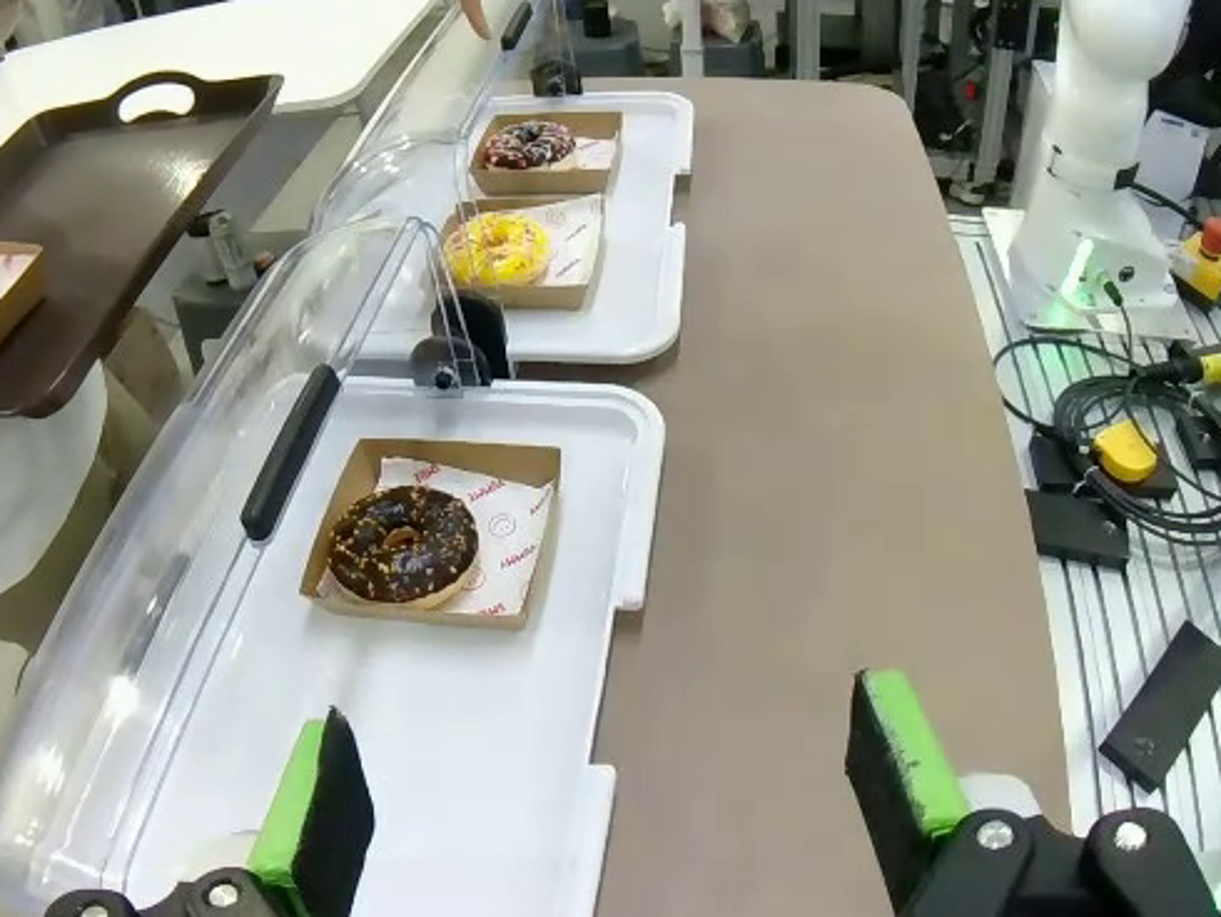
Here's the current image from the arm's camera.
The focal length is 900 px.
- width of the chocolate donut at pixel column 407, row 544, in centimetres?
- 9.0 cm
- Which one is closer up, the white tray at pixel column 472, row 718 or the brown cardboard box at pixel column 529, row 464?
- the white tray
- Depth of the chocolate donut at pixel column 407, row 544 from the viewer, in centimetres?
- 54.9 cm
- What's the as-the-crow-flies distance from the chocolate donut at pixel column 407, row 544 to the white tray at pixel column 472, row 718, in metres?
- 0.120 m
